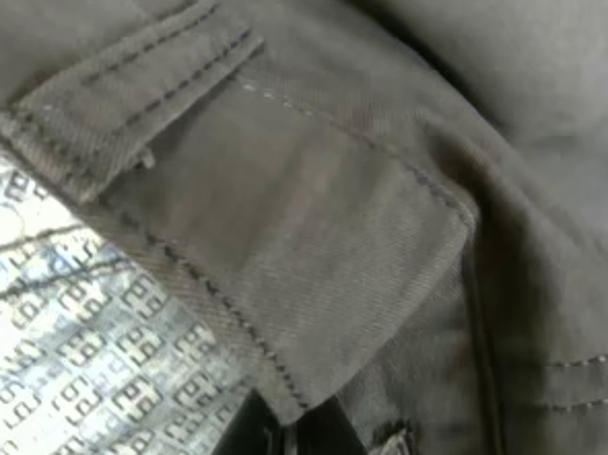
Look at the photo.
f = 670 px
Question: Compute the depth of the surface at 541,398 in camera coordinates. Answer in inches.
Answer: 5.1 in

Question: What's the range from the camera to the surface at 514,52 in inches?
Answer: 4.8 in

Question: Checking: how far is the surface at 580,388 from my camera right now in inches?
Answer: 5.1 in

Question: camera to the surface at 229,215 distance pls
Answer in inches.
Answer: 3.8 in

Question: how far is it the surface at 516,357 to the surface at 541,398
Answer in inches.
Answer: 0.4 in

Question: Looking at this photo, what's the depth of the surface at 516,357 in inches?
Answer: 5.0 in

